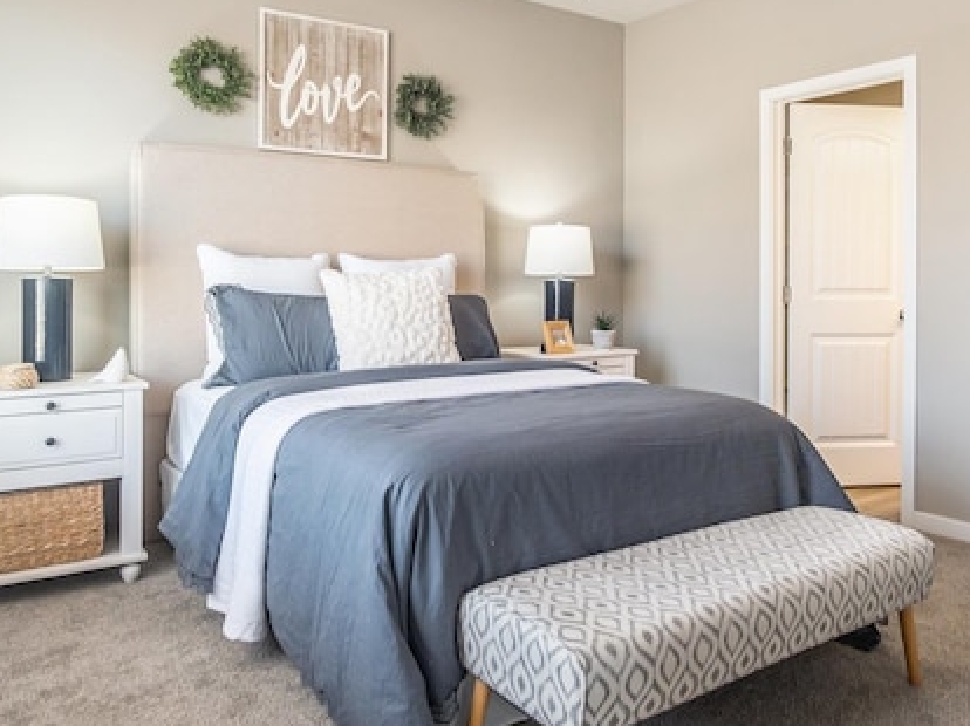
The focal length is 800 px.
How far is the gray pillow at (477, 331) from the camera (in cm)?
353.7
